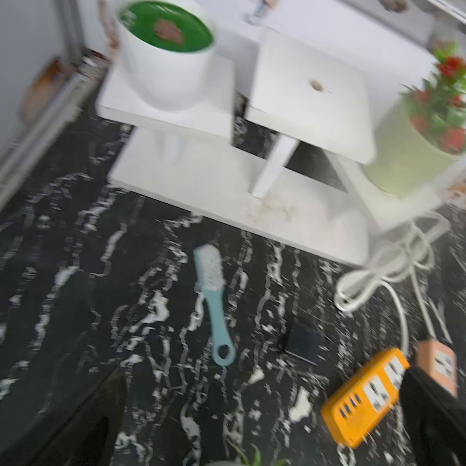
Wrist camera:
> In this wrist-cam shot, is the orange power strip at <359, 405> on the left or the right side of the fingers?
right
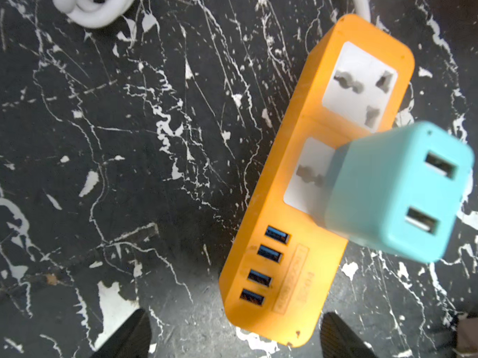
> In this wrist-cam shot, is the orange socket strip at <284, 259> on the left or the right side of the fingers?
right
